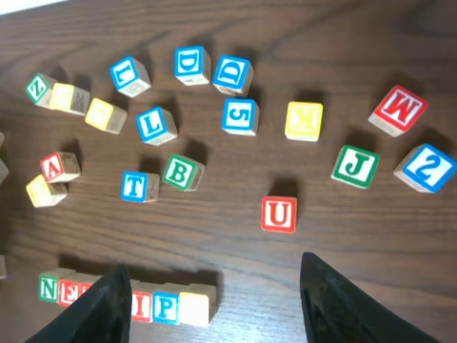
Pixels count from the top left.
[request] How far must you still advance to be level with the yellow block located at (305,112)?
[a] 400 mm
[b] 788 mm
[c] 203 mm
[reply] c
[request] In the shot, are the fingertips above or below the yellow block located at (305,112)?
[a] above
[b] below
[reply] b
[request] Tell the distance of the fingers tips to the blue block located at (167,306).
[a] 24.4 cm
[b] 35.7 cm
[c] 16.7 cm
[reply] a
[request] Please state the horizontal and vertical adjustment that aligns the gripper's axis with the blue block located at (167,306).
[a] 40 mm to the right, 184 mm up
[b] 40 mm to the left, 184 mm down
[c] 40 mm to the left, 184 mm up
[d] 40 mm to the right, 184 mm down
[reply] b
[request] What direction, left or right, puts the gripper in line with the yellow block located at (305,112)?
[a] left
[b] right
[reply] b
